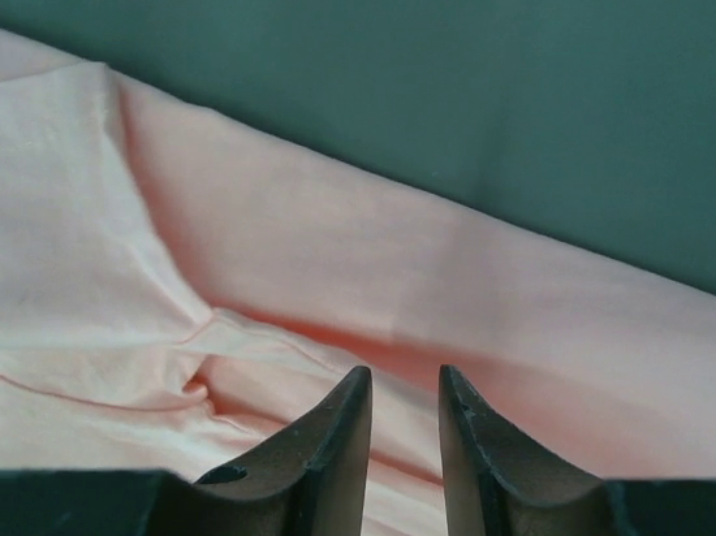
you're the gripper. is the pink cloth at [201, 269] less than 6 centimetres from your fingertips? -> no
